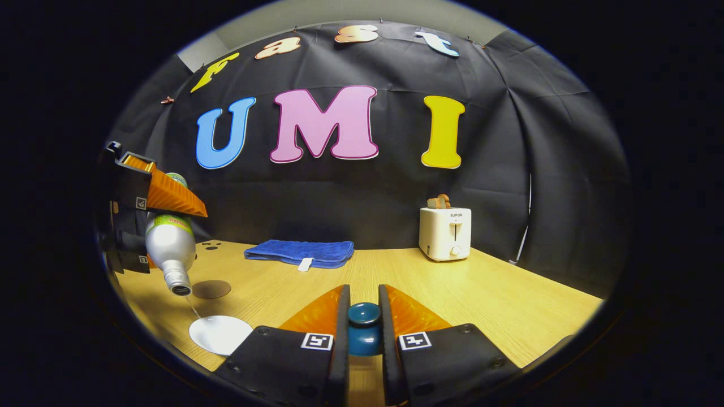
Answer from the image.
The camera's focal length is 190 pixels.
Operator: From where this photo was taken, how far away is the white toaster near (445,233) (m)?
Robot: 0.449 metres or so.
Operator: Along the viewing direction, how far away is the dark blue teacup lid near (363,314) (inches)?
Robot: 3.8 inches.
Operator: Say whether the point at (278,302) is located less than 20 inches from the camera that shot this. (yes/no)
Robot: yes
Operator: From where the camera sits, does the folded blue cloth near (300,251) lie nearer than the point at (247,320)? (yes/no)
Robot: no
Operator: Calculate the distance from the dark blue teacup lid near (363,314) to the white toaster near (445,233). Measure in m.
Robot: About 0.417 metres apart.
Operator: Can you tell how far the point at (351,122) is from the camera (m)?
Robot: Looks like 0.540 metres.
